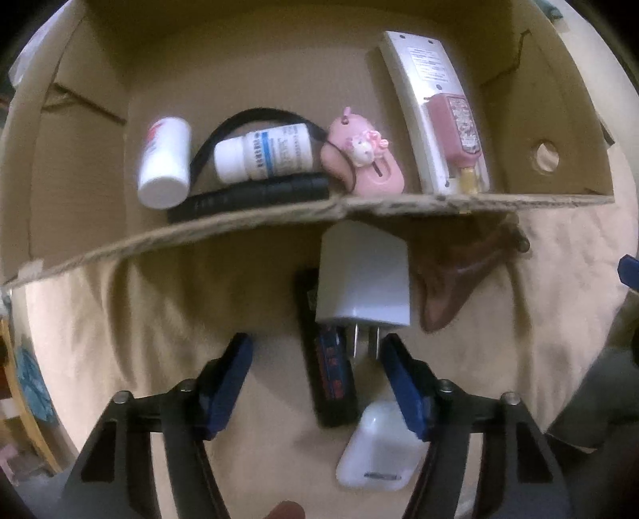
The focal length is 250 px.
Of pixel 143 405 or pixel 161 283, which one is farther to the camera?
pixel 161 283

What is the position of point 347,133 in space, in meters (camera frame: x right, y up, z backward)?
(0.016, 0.072, -0.114)

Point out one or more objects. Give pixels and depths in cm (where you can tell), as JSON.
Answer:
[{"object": "cardboard box", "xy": [277, 211]}, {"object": "pink charm", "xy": [363, 159], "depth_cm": 11.3}, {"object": "brown hair clip", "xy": [451, 288], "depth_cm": 12.2}, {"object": "black flashlight", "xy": [255, 197], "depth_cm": 11.3}, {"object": "white remote", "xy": [417, 105], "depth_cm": 10.9}, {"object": "white charger plug", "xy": [363, 279], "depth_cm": 10.1}]

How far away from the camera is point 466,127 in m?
0.10

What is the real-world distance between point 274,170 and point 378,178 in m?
0.05

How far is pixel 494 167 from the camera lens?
5.12 inches

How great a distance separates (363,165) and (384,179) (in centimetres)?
1.4

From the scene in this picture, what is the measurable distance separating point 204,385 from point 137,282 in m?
0.08

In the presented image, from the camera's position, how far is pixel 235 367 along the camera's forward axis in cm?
9.3

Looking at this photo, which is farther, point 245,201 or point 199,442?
point 245,201

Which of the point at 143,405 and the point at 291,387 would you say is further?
the point at 291,387

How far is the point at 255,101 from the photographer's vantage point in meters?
0.12

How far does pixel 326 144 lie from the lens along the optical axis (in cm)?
11.7

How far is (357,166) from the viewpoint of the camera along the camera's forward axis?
0.12 metres

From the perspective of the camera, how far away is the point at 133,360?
0.11 m

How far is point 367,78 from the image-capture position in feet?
0.39

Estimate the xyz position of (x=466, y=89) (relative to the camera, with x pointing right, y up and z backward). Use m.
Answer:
(0.113, 0.137, -0.121)

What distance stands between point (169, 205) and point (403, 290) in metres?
0.12
